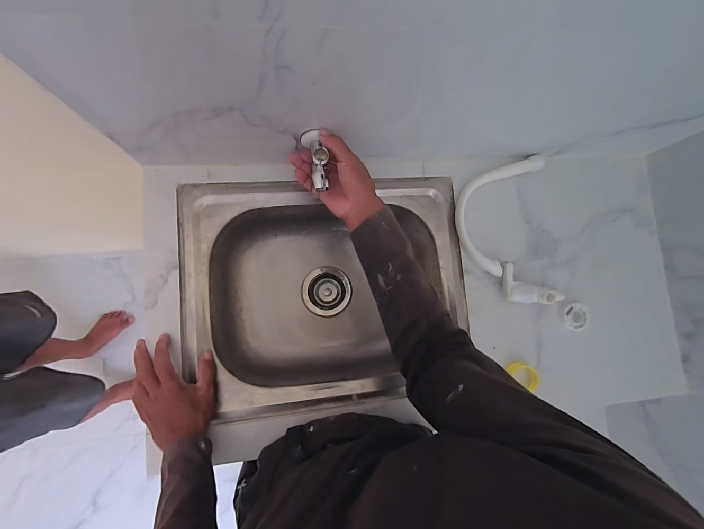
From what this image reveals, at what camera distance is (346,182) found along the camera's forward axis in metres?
0.433

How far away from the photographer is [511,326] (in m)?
0.572

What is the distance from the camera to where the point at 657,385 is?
69.7 centimetres

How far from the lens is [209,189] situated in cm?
53.9

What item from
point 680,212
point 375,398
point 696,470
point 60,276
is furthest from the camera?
point 60,276

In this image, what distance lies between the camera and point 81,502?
4.581 ft

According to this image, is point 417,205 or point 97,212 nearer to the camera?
point 417,205

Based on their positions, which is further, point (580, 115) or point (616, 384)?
point (616, 384)

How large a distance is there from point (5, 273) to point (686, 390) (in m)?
2.467

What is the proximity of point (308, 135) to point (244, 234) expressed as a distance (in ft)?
0.911

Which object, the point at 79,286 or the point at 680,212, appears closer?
the point at 680,212

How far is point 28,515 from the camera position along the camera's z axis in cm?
129.3

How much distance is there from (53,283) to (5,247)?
0.264 m

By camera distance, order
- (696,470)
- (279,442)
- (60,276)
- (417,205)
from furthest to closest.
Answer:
(60,276) > (696,470) > (417,205) > (279,442)

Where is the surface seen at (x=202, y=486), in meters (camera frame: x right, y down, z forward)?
(-0.206, 0.307, 0.415)

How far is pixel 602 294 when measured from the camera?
73.0 cm

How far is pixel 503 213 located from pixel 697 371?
537mm

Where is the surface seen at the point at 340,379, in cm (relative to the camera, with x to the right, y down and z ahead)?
(-2.1, 21.2, 55.5)

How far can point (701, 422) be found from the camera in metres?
0.629

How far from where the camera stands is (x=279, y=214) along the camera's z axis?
60.1 cm

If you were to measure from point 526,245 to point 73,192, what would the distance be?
5.840 ft

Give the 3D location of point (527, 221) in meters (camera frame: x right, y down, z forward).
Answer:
(0.352, -0.087, 0.602)

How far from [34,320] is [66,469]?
0.958m
